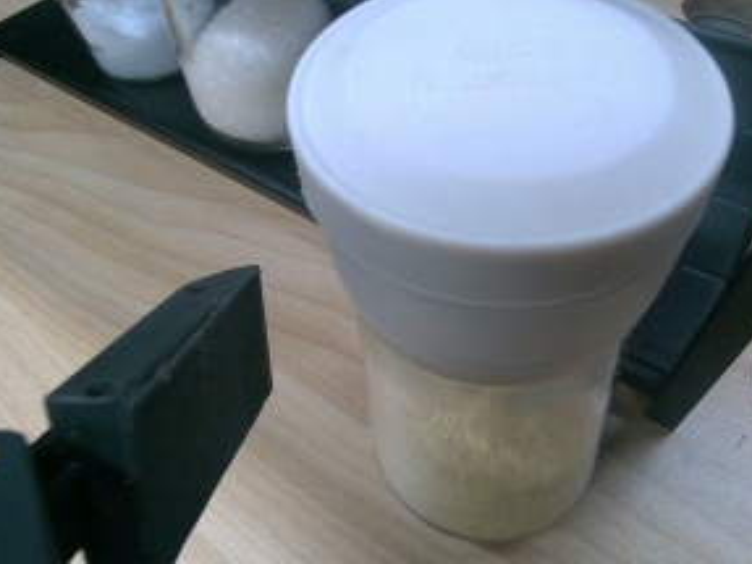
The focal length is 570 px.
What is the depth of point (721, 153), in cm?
6.5
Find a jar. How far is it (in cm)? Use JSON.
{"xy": [244, 38], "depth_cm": 20.4}
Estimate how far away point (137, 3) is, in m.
0.249
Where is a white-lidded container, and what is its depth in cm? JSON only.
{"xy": [509, 106], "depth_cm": 6.7}
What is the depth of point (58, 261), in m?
0.226
